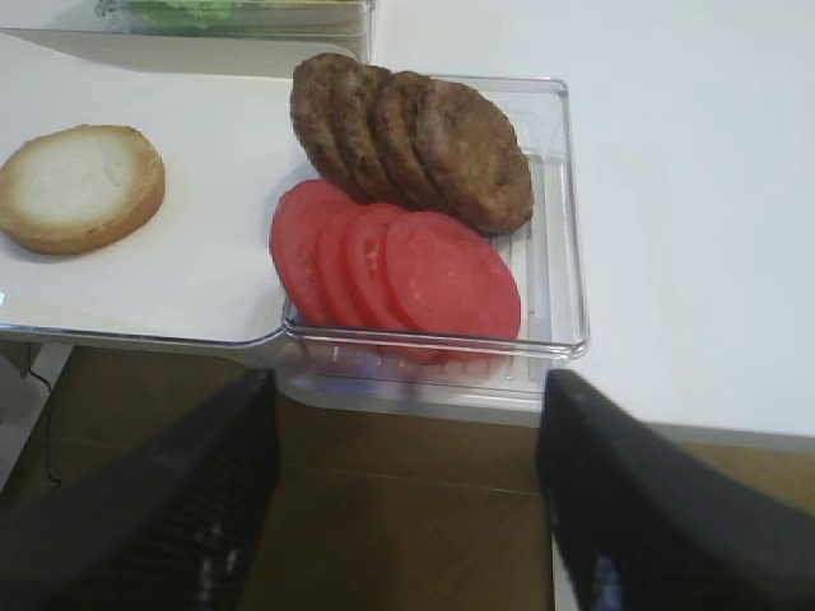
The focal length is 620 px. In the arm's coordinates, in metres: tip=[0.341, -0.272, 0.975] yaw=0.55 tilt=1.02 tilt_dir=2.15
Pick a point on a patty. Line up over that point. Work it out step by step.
Patty: pixel (467, 149)
Spot straight below the gripper: (427, 588)
Offset right in the image ≈ 0.028 m
Offset up in the image ≈ 0.209 m
Image right, in the arm's axes = (cos(yaw), sin(yaw)) = (cos(0.55), sin(0.55)) = (0.853, 0.523)
Image up, in the arm's axes = (-sin(yaw), cos(yaw)) = (-0.523, 0.853)
Move = offset right × image right + offset up × image up = 0.028 × (0.853, 0.523) + 0.209 × (-0.523, 0.853) = (-0.085, 0.193) m
New position = tip + move = (0.341, -0.272) + (-0.085, 0.193) = (0.256, -0.079) m
Length of the move = √((-0.085)² + 0.193²) = 0.211 m
Lined up before the move (within 0.02 m)? 0.211 ≥ 0.02, so no
